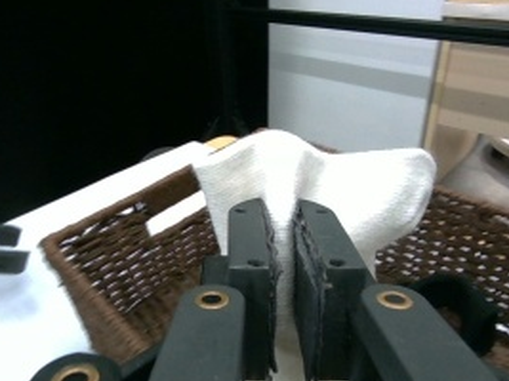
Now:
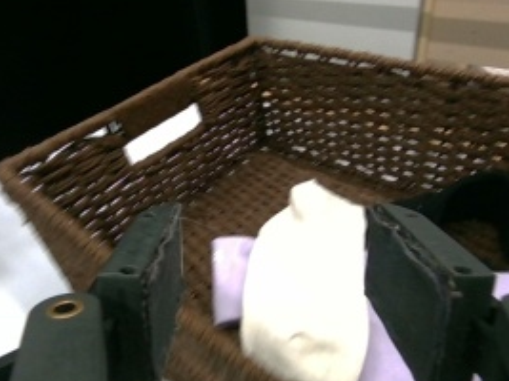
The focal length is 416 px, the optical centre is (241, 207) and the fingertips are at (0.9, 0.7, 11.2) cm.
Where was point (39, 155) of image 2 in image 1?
[77, 230]
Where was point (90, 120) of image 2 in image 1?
[122, 202]
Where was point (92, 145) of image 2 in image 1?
[120, 221]
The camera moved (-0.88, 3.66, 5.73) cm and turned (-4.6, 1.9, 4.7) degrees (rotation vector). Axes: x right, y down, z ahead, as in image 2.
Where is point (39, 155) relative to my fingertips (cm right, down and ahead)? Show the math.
In image 1: (77, 230)
Lens distortion: small
With the camera's turn undone = (77, 230) rotated by (4.6, -1.9, -4.7) degrees = (62, 211)
Shift in y = 211 - 155 = 56 px
Pixels from centre = 211 - 207 = 4 px
Depth = (focal length * move down - pixels from centre * move ahead) / shift = (416 * 3.66 - 4 * 5.73) / 56 = (1522.56 - 22.92) / 56 = 1499.64 / 56 = 26.8 cm
Right of the camera = (x - centre x) * depth / focal length = (39 - 241) * 26.8 / 416 = -13.0 cm
Down from the camera = (y - centre y) * depth / focal length = (155 - 207) * 26.8 / 416 = -3.4 cm
Offset = (right, down, depth) - fingertips = (-13.0, -3.4, 26.8) - (0.9, 0.7, 11.2) = (-13.9, -4.1, 15.6) cm
If I closed now, would that point be between the fingertips? no
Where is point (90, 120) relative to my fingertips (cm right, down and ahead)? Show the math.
In image 1: (122, 202)
Lens distortion: small
With the camera's turn undone = (122, 202) rotated by (4.6, -1.9, -4.7) degrees = (105, 179)
Shift in y = 179 - 120 = 59 px
Pixels from centre = 179 - 207 = -28 px
Depth = (focal length * move down - pixels from centre * move ahead) / shift = (416 * 3.66 - (-28) * 5.73) / 59 = (1522.56 - (-160.44)) / 59 = 1683 / 59 = 28.5 cm
Right of the camera = (x - centre x) * depth / focal length = (90 - 241) * 28.5 / 416 = -10.3 cm
Down from the camera = (y - centre y) * depth / focal length = (120 - 207) * 28.5 / 416 = -6.0 cm
Offset = (right, down, depth) - fingertips = (-10.3, -6.0, 28.5) - (0.9, 0.7, 11.2) = (-11.2, -6.7, 17.3) cm
If I closed now, would that point be between the fingertips? no
